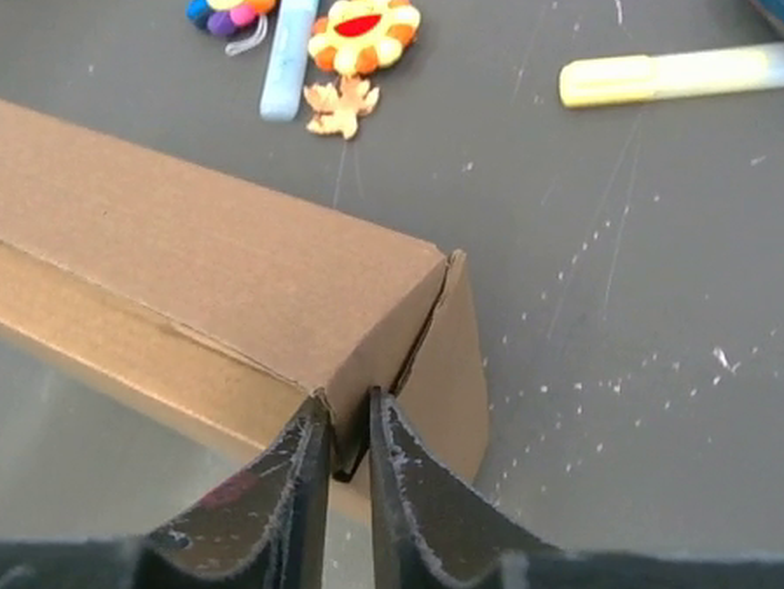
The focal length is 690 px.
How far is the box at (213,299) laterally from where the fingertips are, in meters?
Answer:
0.033 m left
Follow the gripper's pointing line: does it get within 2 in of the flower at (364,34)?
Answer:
no
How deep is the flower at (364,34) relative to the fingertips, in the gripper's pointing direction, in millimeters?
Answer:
roughly 299 mm
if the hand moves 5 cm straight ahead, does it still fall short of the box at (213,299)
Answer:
no
